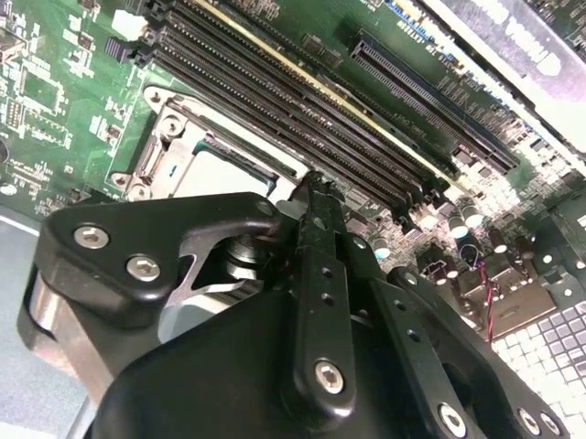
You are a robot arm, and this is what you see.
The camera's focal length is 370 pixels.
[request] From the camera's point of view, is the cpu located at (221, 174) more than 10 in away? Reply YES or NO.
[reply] NO
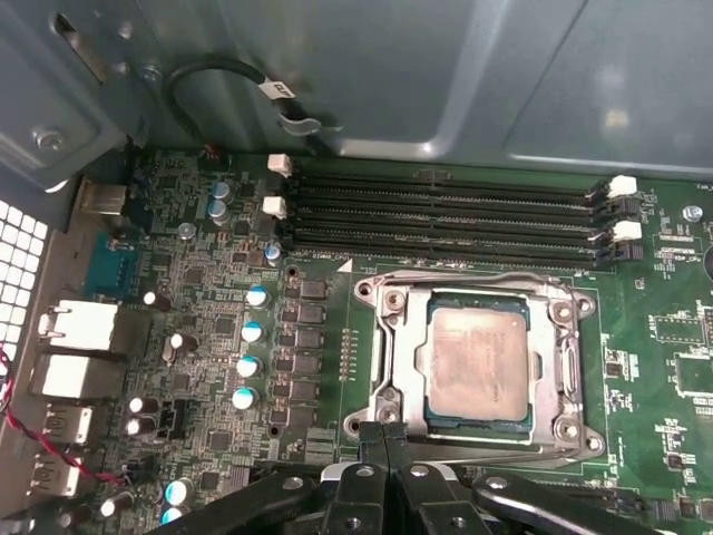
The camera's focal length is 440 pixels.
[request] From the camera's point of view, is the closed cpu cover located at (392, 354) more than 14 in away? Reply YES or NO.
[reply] NO
